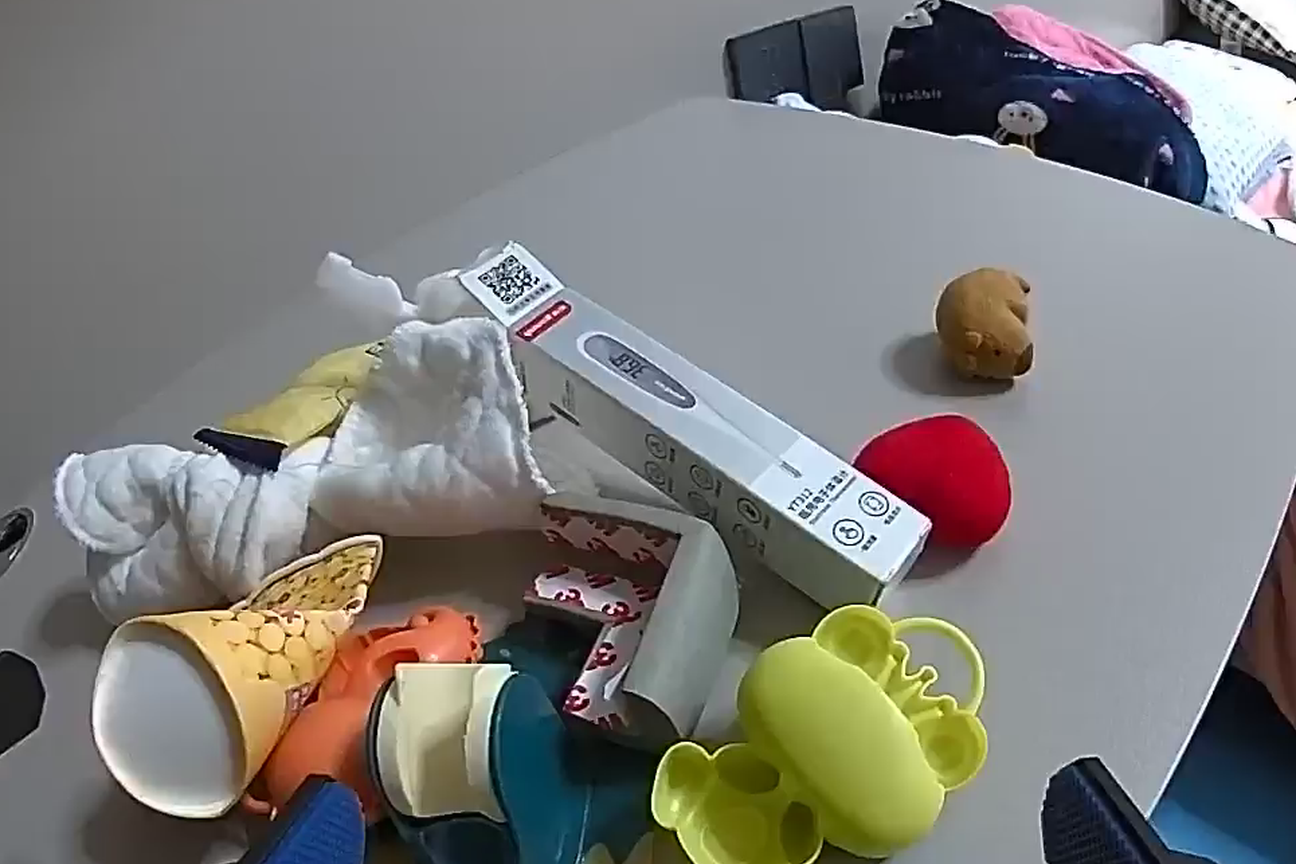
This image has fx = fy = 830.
grip width for the long thermometer box: 36 mm
the red sponge distance to camera: 234 mm
front-most of the brown plush, the orange toy: the orange toy
lens-to-long thermometer box distance: 218 mm
